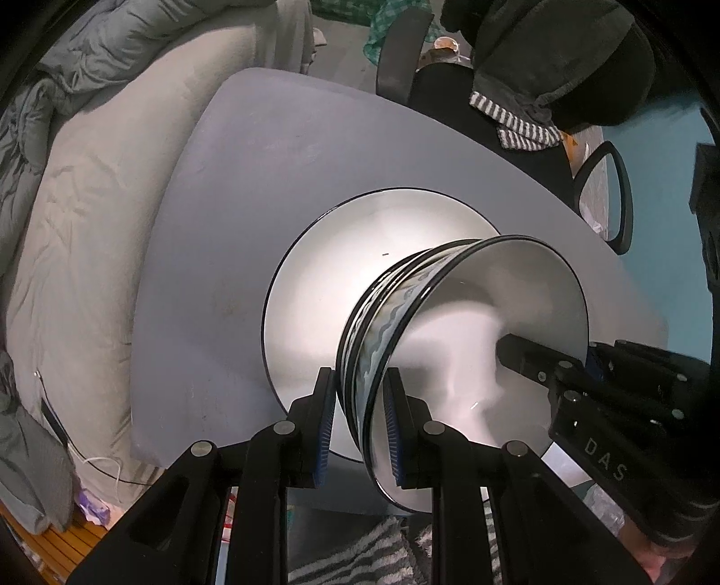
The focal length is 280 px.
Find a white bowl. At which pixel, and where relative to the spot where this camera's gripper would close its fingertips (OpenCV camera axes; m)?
[473,324], offset (0.068, -0.023, 0.018)

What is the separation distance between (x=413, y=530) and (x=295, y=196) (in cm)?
29.8

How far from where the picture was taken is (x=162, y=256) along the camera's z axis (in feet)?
0.423

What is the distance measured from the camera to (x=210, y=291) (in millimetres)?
139

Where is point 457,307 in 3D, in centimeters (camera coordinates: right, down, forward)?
(5.6, 0.1, 14.4)

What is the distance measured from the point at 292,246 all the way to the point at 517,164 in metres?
0.529

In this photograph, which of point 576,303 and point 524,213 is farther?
point 524,213

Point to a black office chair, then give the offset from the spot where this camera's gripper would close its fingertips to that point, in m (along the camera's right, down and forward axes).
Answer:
(443, 92), offset (0.161, -0.435, 0.250)

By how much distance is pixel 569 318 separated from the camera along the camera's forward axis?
122 mm

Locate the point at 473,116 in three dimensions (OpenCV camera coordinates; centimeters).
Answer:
(22.3, -36.2, 40.0)

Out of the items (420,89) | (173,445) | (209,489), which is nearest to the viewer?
(209,489)

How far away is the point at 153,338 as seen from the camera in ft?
0.430

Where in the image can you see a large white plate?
(341, 288)

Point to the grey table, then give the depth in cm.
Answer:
(252, 171), 13.7 cm

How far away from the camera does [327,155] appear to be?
0.147 meters

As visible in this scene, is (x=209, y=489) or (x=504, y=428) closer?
(x=209, y=489)

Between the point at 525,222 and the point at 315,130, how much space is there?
0.572ft

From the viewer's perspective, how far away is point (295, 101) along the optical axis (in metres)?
0.138

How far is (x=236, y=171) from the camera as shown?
135mm

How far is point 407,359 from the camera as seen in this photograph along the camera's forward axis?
0.144m

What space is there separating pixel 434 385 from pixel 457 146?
16.6cm
